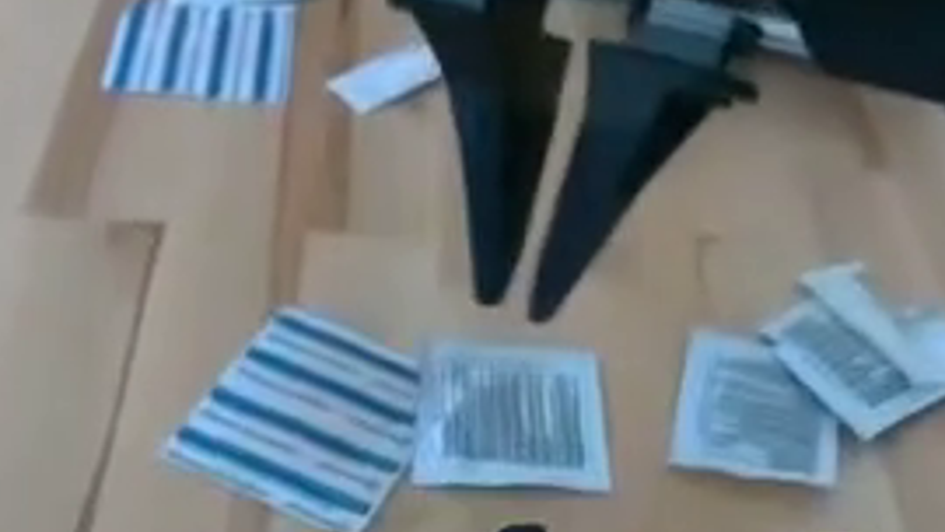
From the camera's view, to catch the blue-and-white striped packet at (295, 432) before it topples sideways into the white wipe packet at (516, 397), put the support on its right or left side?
right
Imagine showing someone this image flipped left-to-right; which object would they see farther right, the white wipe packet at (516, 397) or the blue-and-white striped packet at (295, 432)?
the blue-and-white striped packet
